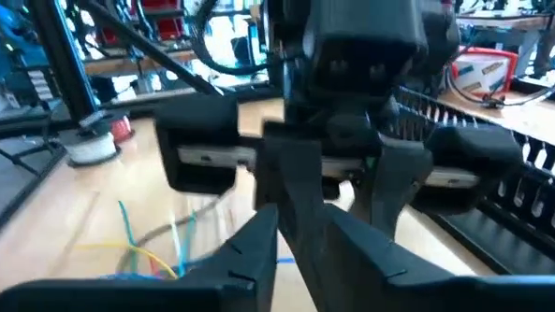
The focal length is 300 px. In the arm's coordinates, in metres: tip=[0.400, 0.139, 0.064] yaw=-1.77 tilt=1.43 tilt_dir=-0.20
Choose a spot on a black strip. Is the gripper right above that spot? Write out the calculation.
Black strip: pixel (0, 222)
Spot straight below the gripper: (308, 253)
Offset right in the picture ≈ -0.279 m
Offset up in the picture ≈ 0.139 m
Picture right, in the arm's axes = (cos(yaw), sin(yaw)) = (cos(-1.77), sin(-1.77)) = (-0.198, -0.980)
Picture up, in the arm's axes = (-sin(yaw), cos(yaw)) = (0.980, -0.198)
Move = offset right * picture right + offset up * picture up = -0.279 * (-0.198, -0.980) + 0.139 * (0.980, -0.198) = (0.191, 0.246) m
Goal = tip + move = (0.400, 0.139) + (0.191, 0.246) = (0.591, 0.385) m
Length of the move = sqrt(0.191^2 + 0.246^2) = 0.311 m
Lined up (within 0.02 m)? 0.311 >= 0.02, so no
